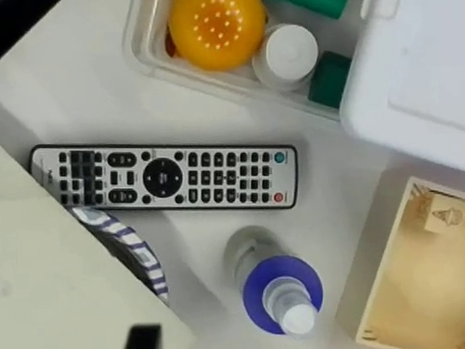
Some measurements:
the remote control how wide
Measure in metres. Digits only.
=> 0.049
I'd like the distance from the camera to the remote control. Measure in metres. Digits only.
=> 0.533
Sanity check: how long is the remote control really (metres)? Digits only.
=> 0.204
